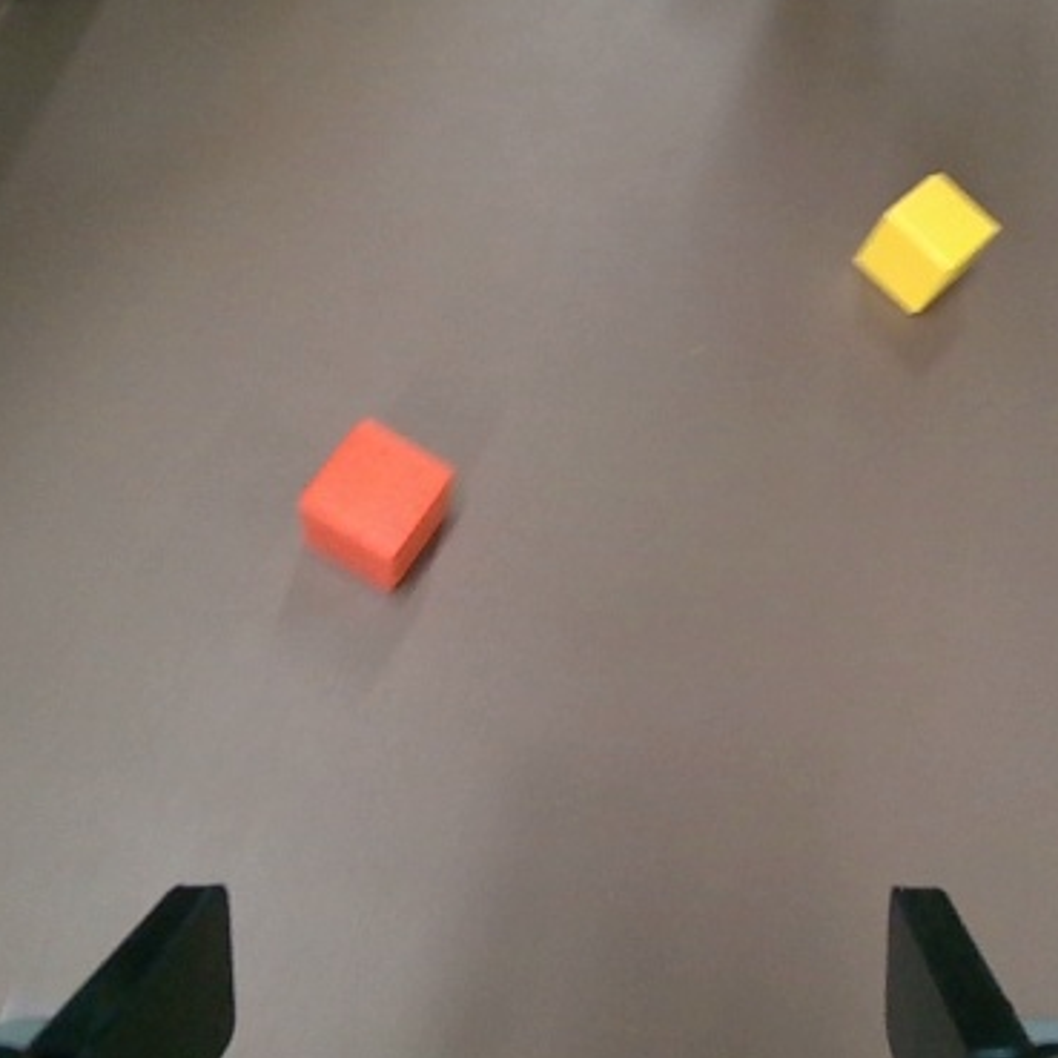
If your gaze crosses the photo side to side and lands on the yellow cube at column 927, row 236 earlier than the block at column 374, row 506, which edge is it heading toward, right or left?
left
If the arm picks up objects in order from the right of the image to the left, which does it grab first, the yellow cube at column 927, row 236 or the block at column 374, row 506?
the yellow cube
